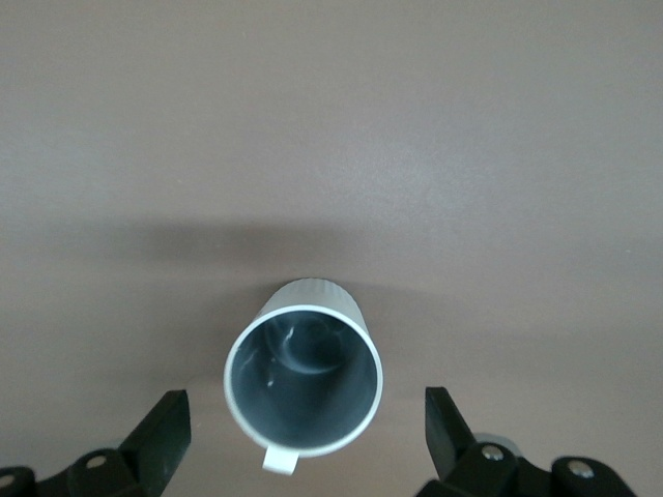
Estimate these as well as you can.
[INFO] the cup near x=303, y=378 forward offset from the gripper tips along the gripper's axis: 4 in
